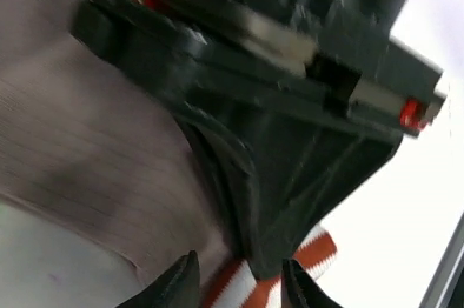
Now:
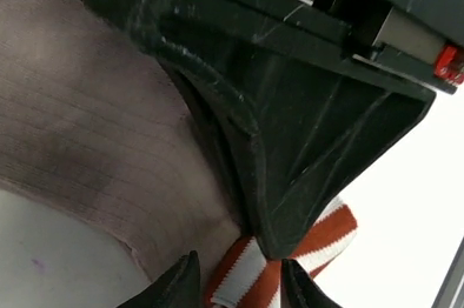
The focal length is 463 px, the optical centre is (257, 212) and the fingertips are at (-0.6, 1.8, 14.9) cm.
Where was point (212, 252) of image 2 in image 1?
[207, 272]
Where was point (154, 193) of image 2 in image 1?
[157, 218]
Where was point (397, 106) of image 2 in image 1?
[369, 148]
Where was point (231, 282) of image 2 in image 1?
[224, 300]
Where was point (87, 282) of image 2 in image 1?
[97, 295]
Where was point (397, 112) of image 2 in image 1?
[370, 153]
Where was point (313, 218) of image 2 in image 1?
[298, 242]
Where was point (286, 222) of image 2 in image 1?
[274, 246]
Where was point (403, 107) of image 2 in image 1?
[374, 149]
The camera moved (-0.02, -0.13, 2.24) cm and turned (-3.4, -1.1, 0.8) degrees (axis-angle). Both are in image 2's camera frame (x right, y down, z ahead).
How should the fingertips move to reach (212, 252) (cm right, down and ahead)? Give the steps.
Same point in image 1: (207, 272)
Lens distortion: small
Corrected for the turn = (207, 272) rotated by (3.4, 1.1, -0.8) degrees = (217, 245)
Parallax in y = 245 - 252 = -7 px, too small to triangulate
Depth by eye ≈ 17.4 cm
Right of the camera = (x - centre x) × depth / focal length = (212 - 257) × 17.4 / 463 = -1.7 cm
Down from the camera = (y - centre y) × depth / focal length = (252 - 212) × 17.4 / 463 = 1.5 cm
Offset = (right, down, depth) - fingertips = (-1.7, 1.5, 17.4) - (-0.6, 1.8, 14.9) = (-1.1, -0.3, 2.5) cm
Would closing now pinch that exact spot? no
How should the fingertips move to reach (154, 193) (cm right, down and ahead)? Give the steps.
Same point in image 1: (157, 218)
Lens distortion: small
Corrected for the turn = (157, 218) rotated by (3.4, 1.1, -0.8) degrees = (166, 192)
Parallax in x = 166 - 154 = 12 px
Pixels from centre = 166 - 257 = -91 px
Depth = (focal length × move right - pixels from centre × move ahead) / parallax = (463 × (-0.02) - (-91) × 2.24) / 12 = (-9.26 - (-203.84)) / 12 = 194.58 / 12 = 16.2 cm
Right of the camera = (x - centre x) × depth / focal length = (154 - 257) × 16.2 / 463 = -3.6 cm
Down from the camera = (y - centre y) × depth / focal length = (193 - 212) × 16.2 / 463 = -0.7 cm
Offset = (right, down, depth) - fingertips = (-3.6, -0.7, 16.2) - (-0.6, 1.8, 14.9) = (-3.0, -2.5, 1.3) cm
Would closing now pinch that exact spot? no
